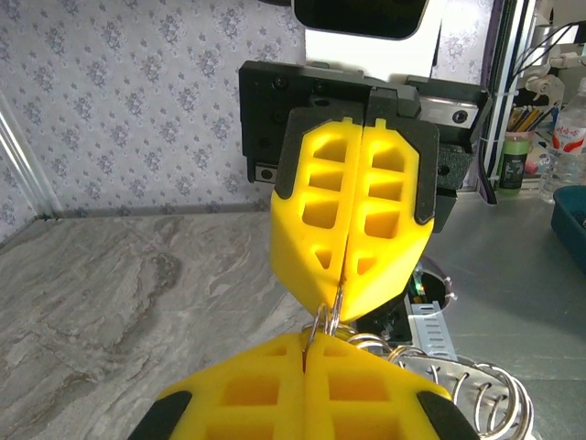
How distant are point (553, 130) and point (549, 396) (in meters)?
0.482

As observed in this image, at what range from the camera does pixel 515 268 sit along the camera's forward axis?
0.559 metres

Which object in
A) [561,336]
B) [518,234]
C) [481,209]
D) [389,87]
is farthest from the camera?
[481,209]

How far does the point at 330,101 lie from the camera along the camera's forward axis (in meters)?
0.133

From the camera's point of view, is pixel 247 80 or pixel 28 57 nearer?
pixel 247 80

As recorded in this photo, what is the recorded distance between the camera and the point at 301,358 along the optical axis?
0.076 metres

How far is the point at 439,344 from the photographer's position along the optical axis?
0.459 metres

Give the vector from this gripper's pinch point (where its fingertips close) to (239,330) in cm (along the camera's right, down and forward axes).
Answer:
(-8.3, 11.9, 41.3)

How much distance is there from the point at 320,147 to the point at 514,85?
67.1cm

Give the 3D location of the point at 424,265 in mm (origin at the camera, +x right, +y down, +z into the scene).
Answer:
(205, 72, 581)

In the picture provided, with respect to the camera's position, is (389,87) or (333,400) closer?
(333,400)

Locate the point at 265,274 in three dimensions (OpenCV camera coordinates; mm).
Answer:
(-53, 90, 602)

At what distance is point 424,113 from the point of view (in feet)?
0.487

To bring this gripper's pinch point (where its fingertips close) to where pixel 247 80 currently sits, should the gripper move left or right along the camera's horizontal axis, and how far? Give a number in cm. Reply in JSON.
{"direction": "left", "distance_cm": 2.1}

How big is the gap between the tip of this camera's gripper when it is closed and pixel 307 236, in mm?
33

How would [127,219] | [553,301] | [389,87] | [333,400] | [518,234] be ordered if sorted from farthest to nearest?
[127,219]
[518,234]
[553,301]
[389,87]
[333,400]

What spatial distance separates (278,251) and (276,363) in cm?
4.6

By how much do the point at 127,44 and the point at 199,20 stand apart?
0.152 m

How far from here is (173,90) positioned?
2.380 feet

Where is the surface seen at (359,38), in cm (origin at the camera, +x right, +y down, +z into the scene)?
(2.4, -7.1, 13.9)

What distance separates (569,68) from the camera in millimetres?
987

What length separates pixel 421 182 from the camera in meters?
0.113

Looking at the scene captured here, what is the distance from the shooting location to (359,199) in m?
0.111

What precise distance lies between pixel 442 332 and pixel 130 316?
45.4cm

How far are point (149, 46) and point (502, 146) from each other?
0.711 meters

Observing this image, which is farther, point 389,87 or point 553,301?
point 553,301

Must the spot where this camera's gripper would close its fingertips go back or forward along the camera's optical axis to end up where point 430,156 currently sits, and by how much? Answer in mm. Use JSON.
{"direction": "forward", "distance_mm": 25}
